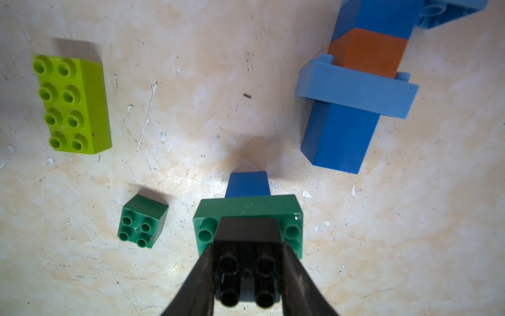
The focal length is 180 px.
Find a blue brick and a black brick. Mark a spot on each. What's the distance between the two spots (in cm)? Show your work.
Blue brick: at (248, 184), depth ~ 13.7 cm
Black brick: at (247, 232), depth ~ 8.5 cm
Gap in the image plane ~ 1.3 cm
Depth gap = 13.7 - 8.5 = 5.2 cm
Total distance = sqrt(gap in the image plane**2 + depth gap**2) = sqrt(1.3**2 + 5.2**2) = 5.4 cm
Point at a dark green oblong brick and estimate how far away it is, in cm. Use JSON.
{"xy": [247, 209], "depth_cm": 10.3}
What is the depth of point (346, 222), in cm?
16.6
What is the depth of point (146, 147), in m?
0.153
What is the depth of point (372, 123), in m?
0.111
